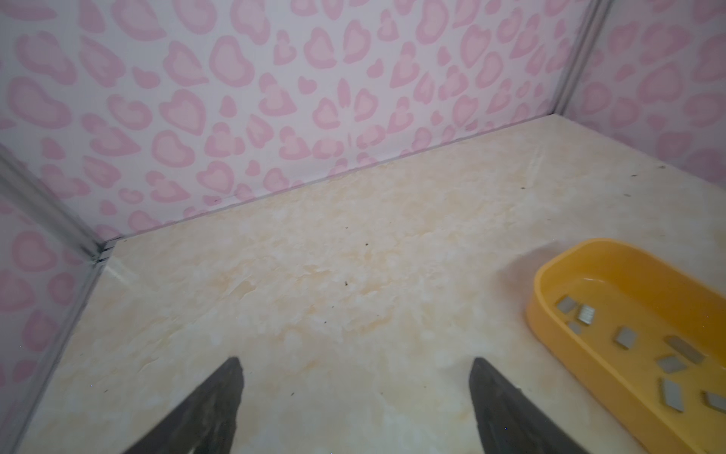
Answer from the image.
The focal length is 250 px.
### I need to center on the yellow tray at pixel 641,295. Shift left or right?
right

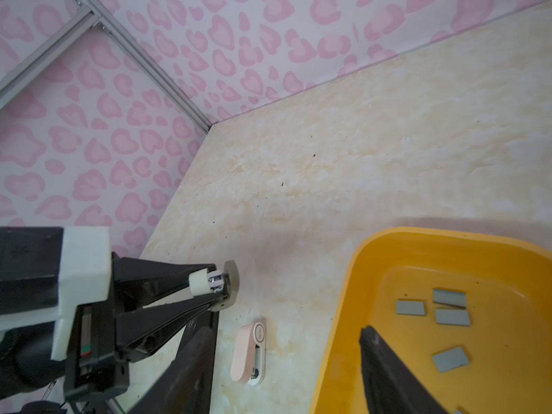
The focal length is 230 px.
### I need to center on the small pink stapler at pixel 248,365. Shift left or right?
left

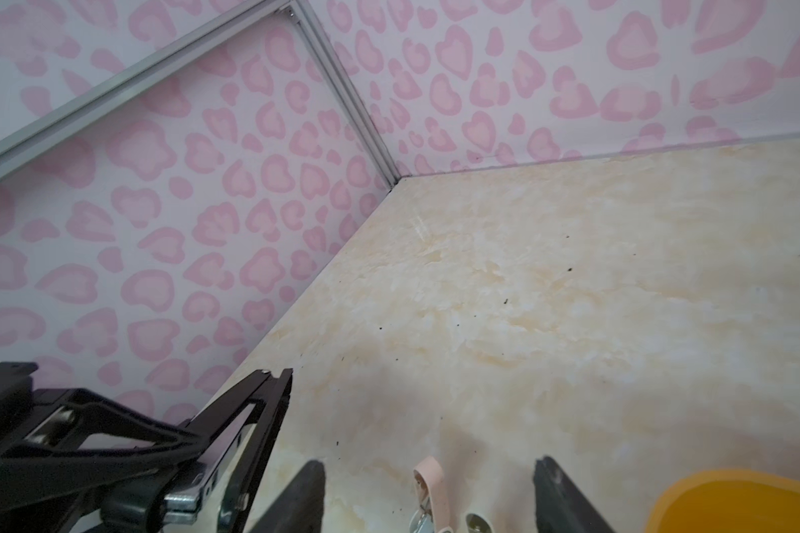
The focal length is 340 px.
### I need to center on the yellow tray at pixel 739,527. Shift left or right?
right

